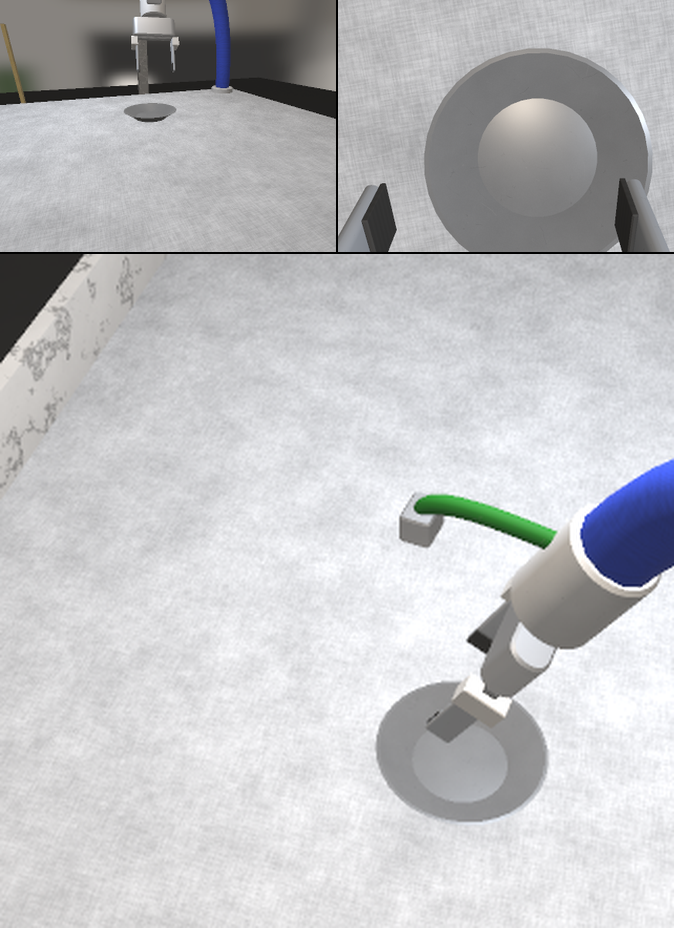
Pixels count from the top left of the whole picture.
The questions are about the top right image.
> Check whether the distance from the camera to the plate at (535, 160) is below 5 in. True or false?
false
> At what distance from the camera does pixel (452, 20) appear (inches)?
Depth: 10.4 in.
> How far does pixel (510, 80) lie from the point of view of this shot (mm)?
About 254 mm from the camera.
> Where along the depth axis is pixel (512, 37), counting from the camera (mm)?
Its depth is about 263 mm.
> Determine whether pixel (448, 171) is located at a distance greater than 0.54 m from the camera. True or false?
false
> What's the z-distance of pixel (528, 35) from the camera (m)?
Roughly 0.263 m from the viewpoint.
